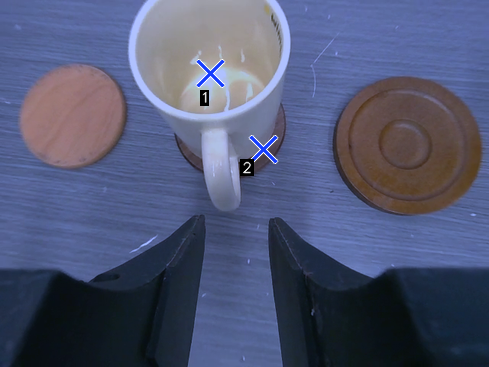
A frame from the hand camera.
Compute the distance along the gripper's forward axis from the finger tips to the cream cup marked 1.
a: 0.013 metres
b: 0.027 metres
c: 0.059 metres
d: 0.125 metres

d: 0.125 metres

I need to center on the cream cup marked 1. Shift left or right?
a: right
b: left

b: left

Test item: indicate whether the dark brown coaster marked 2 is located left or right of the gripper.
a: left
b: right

b: right

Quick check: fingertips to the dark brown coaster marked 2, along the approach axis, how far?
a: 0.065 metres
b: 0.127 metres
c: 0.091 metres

c: 0.091 metres

